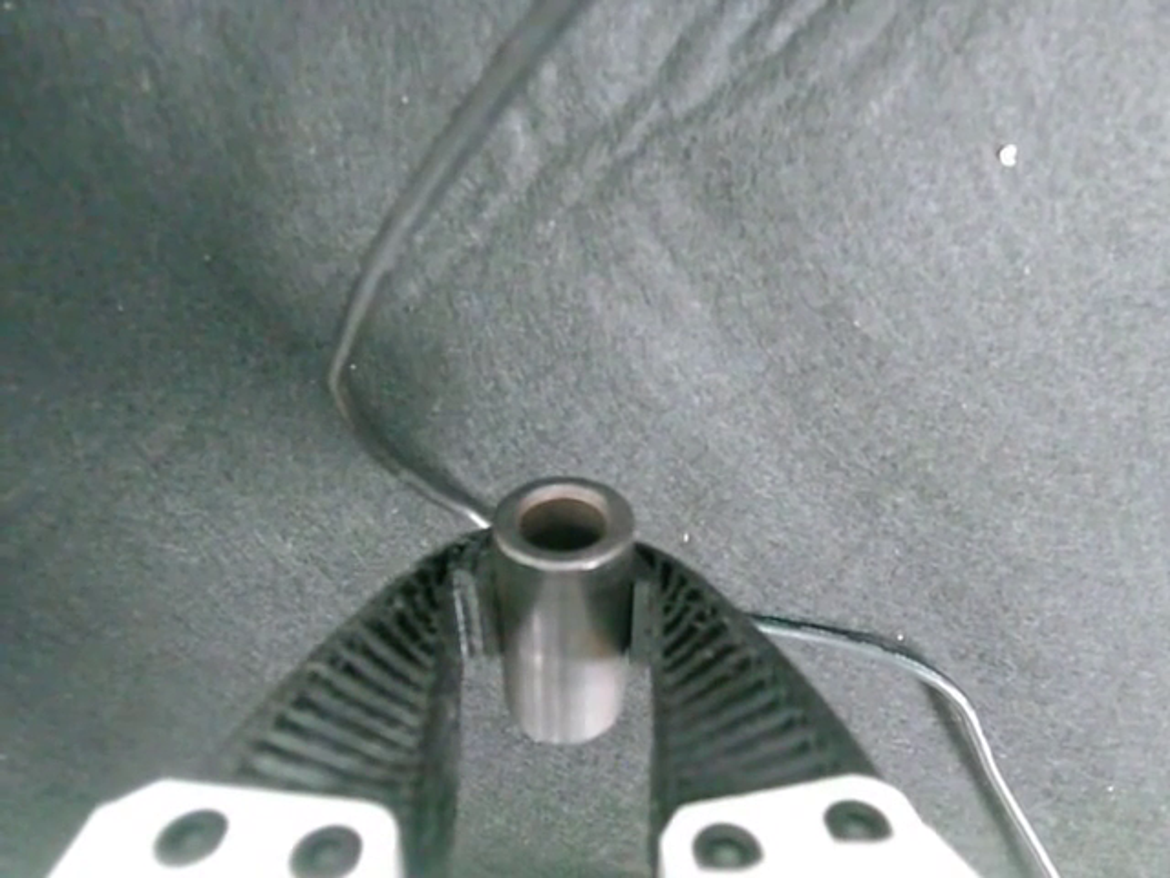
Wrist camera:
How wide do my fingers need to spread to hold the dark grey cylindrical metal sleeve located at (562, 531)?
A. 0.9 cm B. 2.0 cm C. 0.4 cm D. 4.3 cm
B
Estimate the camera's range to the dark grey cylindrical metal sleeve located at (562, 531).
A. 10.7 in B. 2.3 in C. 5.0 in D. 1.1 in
C
